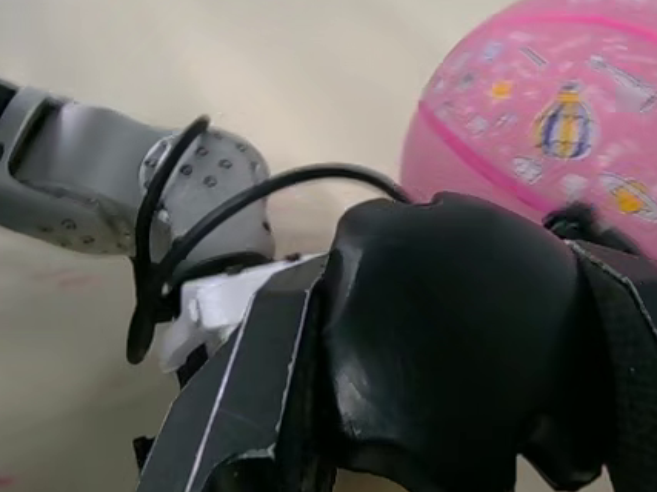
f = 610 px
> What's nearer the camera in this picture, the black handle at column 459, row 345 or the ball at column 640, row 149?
The black handle
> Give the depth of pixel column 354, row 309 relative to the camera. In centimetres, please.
7.1cm
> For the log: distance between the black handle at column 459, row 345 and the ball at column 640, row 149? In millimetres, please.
155mm
